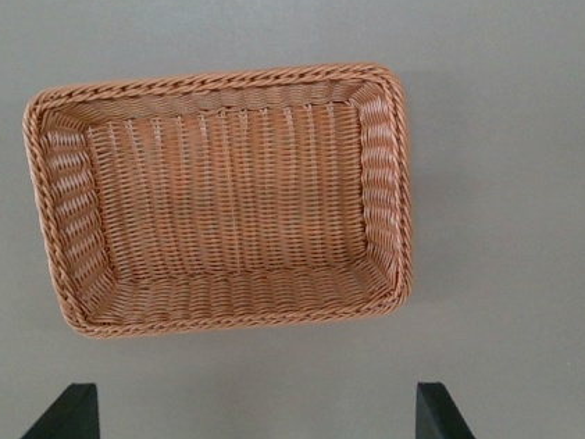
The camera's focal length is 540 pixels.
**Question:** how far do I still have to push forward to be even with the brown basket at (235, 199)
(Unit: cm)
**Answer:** About 39.8 centimetres.

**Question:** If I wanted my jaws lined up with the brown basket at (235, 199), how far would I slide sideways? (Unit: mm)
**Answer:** Left 50 millimetres.

